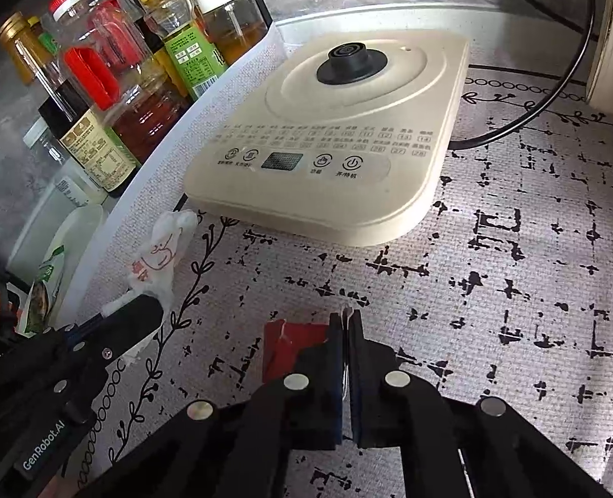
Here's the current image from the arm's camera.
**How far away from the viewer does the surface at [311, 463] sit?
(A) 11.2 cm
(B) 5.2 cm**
(A)

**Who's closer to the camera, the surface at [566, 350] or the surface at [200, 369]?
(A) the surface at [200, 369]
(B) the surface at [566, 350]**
(B)

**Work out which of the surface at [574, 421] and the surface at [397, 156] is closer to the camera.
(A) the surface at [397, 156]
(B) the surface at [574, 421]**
(B)

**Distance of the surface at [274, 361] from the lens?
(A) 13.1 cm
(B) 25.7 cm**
(A)

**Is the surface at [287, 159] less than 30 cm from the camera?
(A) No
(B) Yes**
(B)

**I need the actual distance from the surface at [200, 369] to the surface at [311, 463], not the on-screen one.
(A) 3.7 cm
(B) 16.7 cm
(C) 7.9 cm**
(C)

